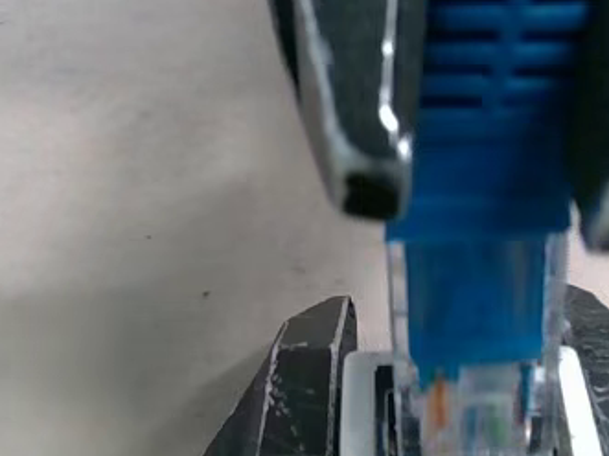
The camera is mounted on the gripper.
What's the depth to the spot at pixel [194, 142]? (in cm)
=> Depth: 13.5 centimeters.
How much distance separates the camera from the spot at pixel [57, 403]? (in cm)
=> Roughly 10.0 centimeters from the viewpoint.
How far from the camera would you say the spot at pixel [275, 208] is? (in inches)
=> About 4.9 inches.
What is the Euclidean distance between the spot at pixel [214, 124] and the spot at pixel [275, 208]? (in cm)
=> Close to 2.5 centimeters.
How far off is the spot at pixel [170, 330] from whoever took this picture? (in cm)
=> It's about 10.8 centimeters away.
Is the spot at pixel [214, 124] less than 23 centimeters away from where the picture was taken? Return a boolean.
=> True
